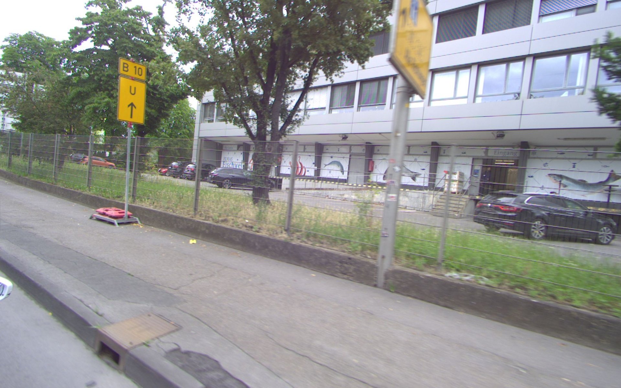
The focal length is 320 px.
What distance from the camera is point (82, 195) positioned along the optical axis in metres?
9.28

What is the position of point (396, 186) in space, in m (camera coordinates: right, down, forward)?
(1.13, -0.21, 4.26)

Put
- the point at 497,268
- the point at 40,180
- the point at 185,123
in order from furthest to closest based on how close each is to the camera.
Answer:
the point at 185,123, the point at 40,180, the point at 497,268

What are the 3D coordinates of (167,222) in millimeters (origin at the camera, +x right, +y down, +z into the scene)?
(-3150, 427, 6976)

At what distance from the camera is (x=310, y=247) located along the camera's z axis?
16.5ft

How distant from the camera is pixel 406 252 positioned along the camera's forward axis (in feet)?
15.2

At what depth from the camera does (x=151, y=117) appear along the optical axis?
14465 mm

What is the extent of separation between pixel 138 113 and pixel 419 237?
6428 millimetres

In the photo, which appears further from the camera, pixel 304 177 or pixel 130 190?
pixel 304 177

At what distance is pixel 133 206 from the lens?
7.72 m

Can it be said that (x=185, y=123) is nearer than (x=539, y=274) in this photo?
No

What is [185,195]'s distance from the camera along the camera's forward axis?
26.2 ft

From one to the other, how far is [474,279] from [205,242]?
4.72m

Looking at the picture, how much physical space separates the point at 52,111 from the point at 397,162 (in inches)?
580

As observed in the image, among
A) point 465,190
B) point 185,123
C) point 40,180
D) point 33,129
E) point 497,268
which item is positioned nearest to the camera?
point 497,268

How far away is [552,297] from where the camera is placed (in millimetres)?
3554

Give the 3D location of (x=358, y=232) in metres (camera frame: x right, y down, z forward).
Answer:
(0.75, 0.46, 5.11)

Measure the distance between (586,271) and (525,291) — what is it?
1207 mm

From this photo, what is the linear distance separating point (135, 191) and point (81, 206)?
7.73 ft

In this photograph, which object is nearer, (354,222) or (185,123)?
(354,222)

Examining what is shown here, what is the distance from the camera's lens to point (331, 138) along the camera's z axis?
24579 millimetres

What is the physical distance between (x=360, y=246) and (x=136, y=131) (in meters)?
13.6

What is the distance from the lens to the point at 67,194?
390 inches
